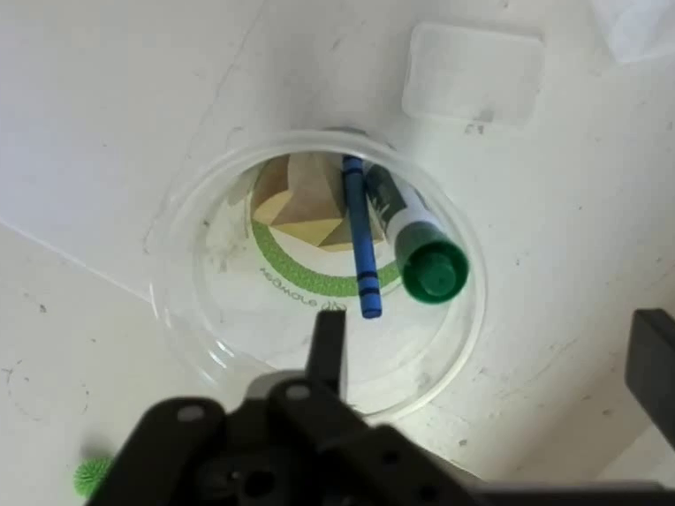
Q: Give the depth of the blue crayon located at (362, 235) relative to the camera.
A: About 24.7 cm
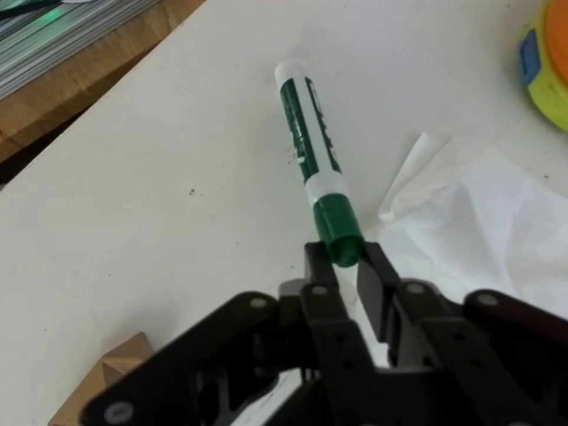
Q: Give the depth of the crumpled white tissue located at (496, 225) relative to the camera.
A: About 20.8 cm
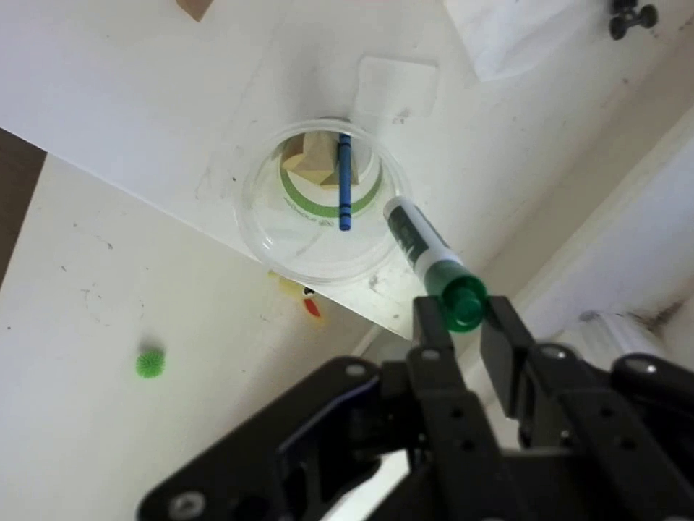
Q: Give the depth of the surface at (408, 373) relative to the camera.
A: About 12.4 cm
